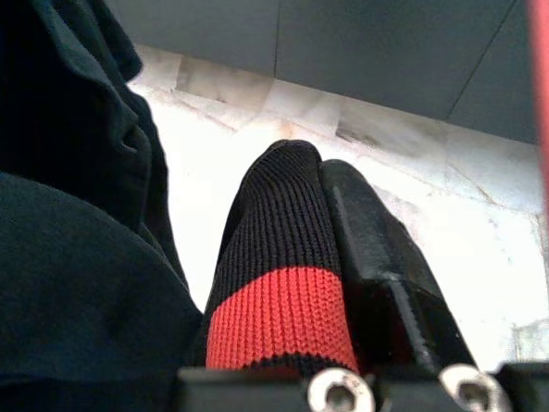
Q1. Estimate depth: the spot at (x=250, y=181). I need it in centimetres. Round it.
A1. 8 cm

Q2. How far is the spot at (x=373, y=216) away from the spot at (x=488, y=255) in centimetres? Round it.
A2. 91 cm

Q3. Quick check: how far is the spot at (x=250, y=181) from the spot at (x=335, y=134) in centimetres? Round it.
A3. 102 cm

